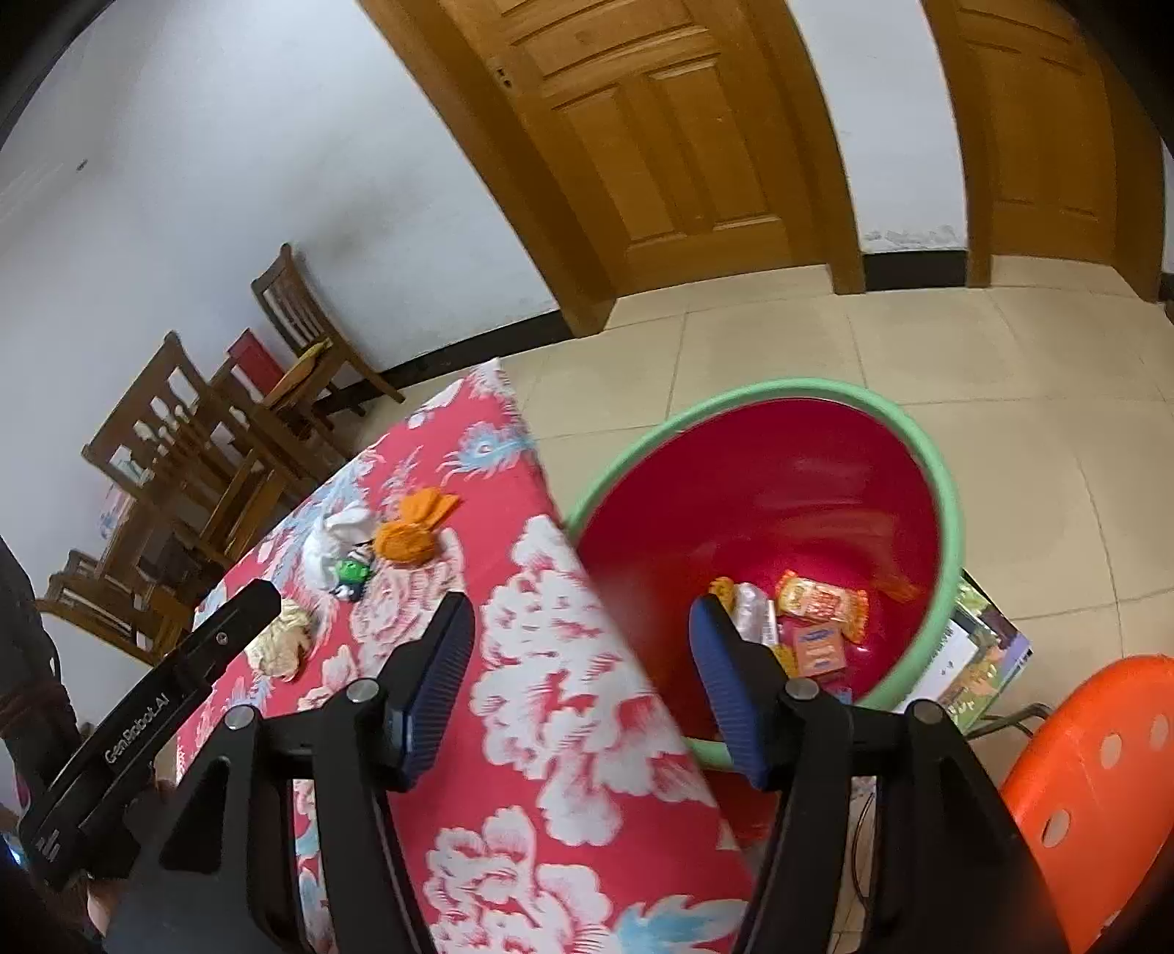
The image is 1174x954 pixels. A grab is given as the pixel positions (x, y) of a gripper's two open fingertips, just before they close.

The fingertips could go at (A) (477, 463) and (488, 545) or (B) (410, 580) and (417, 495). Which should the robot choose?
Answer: B

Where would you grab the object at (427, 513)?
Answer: [[395, 577], [445, 486]]

